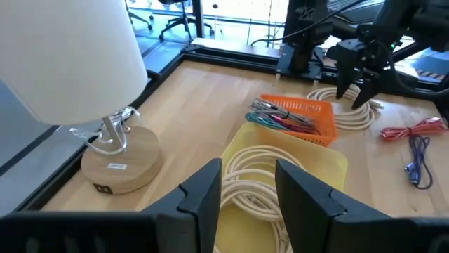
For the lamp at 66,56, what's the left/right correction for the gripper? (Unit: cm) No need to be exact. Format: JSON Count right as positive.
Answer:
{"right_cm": -17}
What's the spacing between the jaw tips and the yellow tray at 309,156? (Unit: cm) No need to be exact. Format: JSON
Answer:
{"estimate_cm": 32}
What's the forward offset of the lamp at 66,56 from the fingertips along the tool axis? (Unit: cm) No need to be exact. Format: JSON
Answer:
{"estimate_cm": 14}
